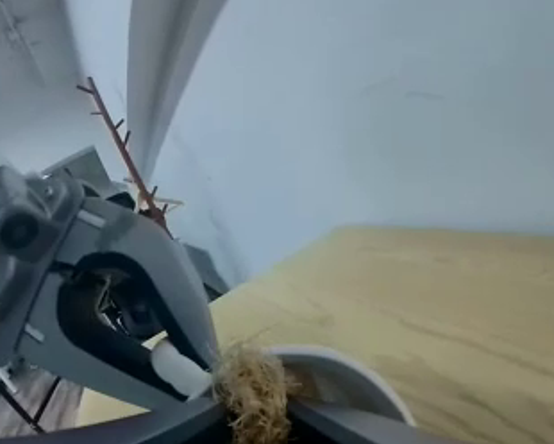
| the soft scrubber at pixel x=256, y=407 ↔ the point at x=138, y=133 distance | 178 centimeters |
| depth to the soft scrubber at pixel x=256, y=407 | 8 centimeters |
| the point at x=183, y=158 camera distance | 132 centimeters |
